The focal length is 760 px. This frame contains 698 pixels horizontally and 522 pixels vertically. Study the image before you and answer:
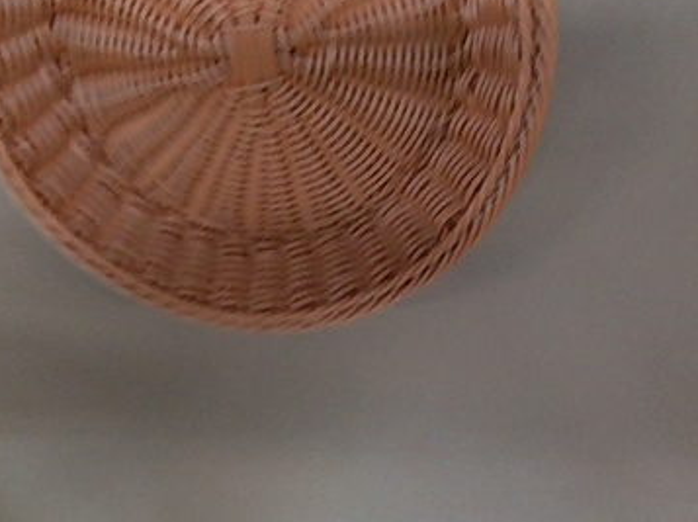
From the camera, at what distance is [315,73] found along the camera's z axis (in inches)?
16.12

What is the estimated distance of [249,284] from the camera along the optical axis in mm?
441

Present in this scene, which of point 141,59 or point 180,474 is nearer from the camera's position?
point 141,59

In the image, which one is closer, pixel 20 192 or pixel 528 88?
pixel 528 88

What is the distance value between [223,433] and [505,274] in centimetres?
22.8

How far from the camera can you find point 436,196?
41.7cm

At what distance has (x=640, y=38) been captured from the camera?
15.95 inches

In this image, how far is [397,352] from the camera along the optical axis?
19.64 inches

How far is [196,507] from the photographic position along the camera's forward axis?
57.0cm

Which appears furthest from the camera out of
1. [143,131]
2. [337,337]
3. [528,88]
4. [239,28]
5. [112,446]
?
[112,446]

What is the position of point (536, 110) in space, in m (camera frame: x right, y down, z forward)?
(0.089, -0.071, 0.367)

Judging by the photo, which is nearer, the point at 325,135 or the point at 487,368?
the point at 325,135

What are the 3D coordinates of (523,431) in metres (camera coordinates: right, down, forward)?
(0.120, 0.118, 0.521)

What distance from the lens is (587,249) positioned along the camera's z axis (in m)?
0.459

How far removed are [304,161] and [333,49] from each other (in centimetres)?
6.4

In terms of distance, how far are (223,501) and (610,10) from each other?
1.384 ft

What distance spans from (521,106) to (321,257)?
0.143 metres

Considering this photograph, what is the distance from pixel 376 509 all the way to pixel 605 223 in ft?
0.880

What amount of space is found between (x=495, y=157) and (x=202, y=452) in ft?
1.013

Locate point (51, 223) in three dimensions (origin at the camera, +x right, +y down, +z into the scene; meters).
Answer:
(-0.162, -0.020, 0.410)

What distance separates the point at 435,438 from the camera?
1.733 ft

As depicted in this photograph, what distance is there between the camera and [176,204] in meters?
0.447

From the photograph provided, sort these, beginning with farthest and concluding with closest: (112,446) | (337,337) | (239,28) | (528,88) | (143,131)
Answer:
(112,446)
(337,337)
(143,131)
(239,28)
(528,88)
